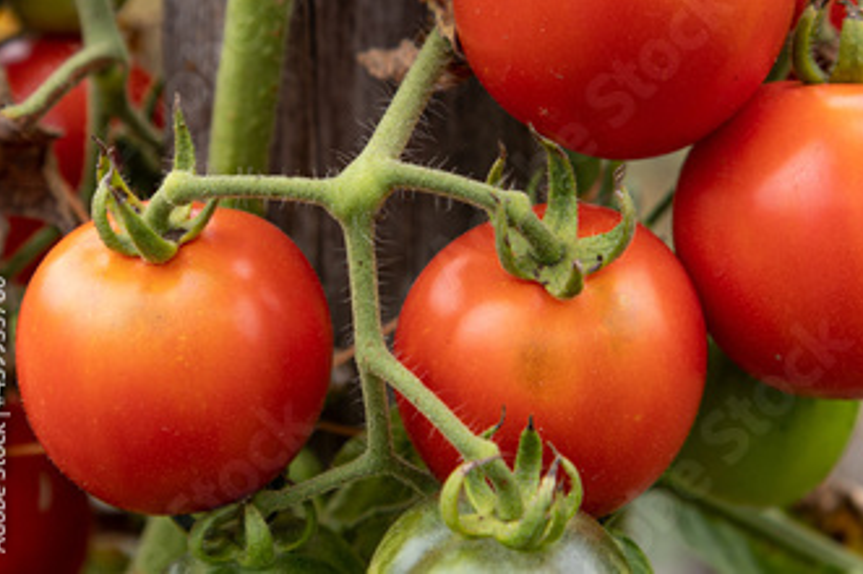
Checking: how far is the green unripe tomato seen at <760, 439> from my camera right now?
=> 13.3 inches
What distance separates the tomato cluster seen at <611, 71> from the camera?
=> 11.0 inches
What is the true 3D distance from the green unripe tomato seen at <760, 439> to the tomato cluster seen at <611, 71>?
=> 3.5 inches
